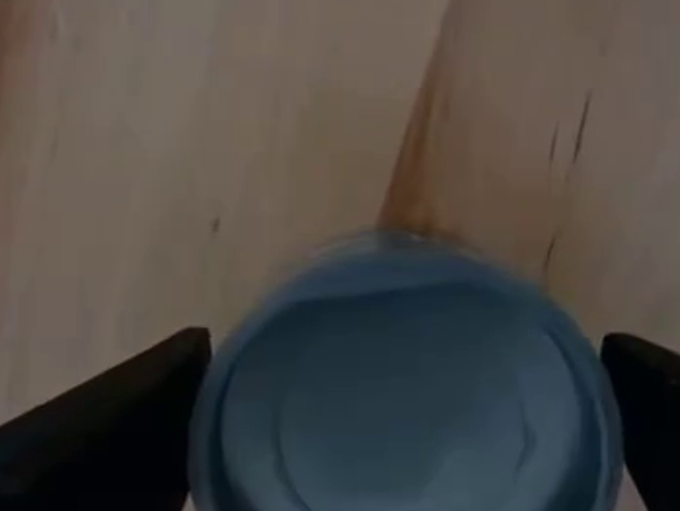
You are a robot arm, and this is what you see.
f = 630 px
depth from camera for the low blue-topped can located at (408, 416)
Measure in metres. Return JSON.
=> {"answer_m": 0.094}
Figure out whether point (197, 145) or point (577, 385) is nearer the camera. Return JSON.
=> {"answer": "point (577, 385)"}
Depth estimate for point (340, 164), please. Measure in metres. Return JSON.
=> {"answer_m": 0.121}
